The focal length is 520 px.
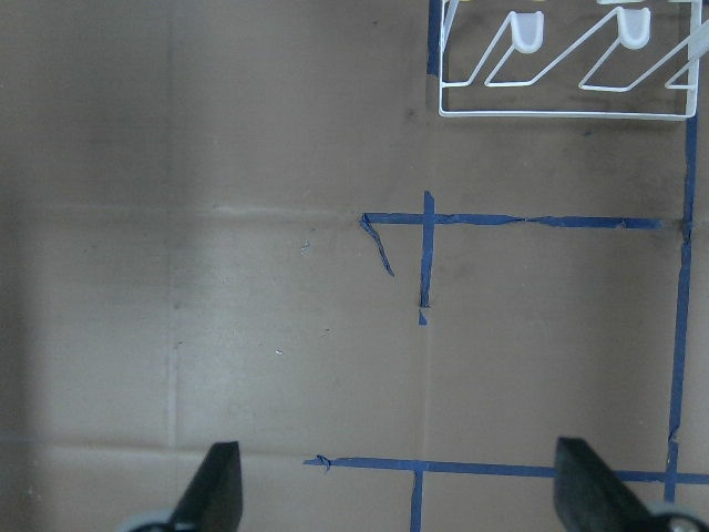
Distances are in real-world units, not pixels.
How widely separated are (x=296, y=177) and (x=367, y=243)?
9.3 centimetres

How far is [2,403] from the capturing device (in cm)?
52.9

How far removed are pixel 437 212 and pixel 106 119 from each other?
0.336 meters

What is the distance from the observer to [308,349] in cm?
50.6

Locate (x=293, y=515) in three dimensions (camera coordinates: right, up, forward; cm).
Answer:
(-6.4, -25.0, 51.5)

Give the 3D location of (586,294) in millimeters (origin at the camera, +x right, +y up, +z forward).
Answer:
(217, -27, 486)

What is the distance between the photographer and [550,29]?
0.475m

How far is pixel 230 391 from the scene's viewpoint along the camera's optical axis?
20.19 inches

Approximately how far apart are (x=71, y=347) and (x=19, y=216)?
0.142 meters

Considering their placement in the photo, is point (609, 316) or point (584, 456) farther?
point (609, 316)

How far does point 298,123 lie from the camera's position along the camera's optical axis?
49.5 centimetres

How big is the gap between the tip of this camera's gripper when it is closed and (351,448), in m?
0.369

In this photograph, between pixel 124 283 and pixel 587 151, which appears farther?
pixel 124 283

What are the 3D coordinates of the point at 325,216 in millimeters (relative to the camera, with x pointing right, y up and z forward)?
(-31, 48, 498)

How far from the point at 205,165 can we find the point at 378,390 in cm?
27.7

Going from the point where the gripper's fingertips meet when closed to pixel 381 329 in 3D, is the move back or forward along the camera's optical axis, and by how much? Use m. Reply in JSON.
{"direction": "forward", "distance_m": 0.340}

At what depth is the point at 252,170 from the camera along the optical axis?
500mm

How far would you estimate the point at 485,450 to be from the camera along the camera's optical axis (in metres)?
0.500

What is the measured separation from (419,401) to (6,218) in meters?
0.452

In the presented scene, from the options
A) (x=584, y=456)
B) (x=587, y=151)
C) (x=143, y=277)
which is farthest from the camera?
(x=143, y=277)

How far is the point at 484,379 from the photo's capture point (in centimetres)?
49.6

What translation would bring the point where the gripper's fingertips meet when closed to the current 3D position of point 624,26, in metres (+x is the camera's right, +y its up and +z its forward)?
(0.155, 0.207, 0.160)

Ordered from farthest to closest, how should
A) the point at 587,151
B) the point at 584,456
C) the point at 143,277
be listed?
the point at 143,277 → the point at 587,151 → the point at 584,456

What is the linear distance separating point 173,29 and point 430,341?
15.41 inches

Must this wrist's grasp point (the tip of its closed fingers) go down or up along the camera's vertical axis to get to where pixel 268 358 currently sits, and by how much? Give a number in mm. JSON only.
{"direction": "down", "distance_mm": 34}

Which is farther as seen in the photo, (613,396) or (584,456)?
(613,396)

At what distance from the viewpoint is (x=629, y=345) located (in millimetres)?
486
